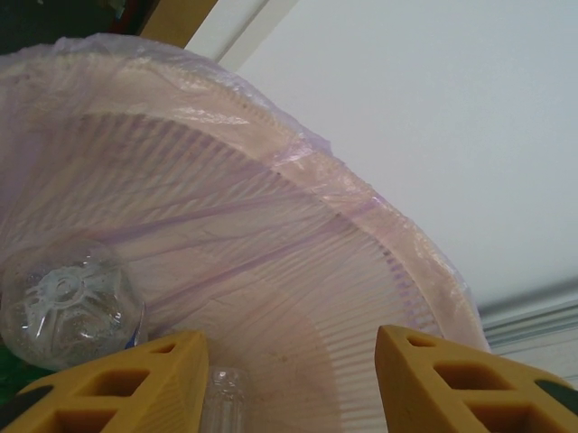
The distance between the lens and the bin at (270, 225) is 200mm.
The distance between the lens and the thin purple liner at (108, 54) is 105mm.
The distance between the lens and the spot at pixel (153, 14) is 382mm.
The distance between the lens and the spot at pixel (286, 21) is 394mm.
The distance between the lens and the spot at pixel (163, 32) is 399mm.
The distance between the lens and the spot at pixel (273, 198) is 181mm.
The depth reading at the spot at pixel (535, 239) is 720mm.
